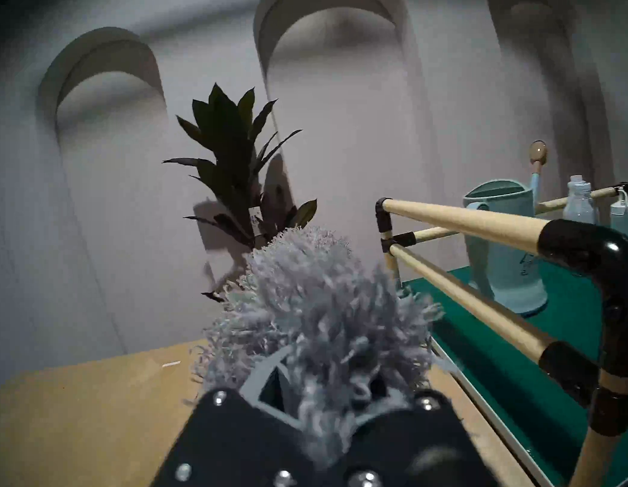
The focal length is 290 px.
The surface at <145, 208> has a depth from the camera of 1.6 meters.
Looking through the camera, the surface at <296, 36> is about 1.5 meters away.
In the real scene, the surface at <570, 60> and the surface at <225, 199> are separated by 2.4 meters, point to point.
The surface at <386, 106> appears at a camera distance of 1.6 meters.
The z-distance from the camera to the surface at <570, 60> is 1.6 meters.
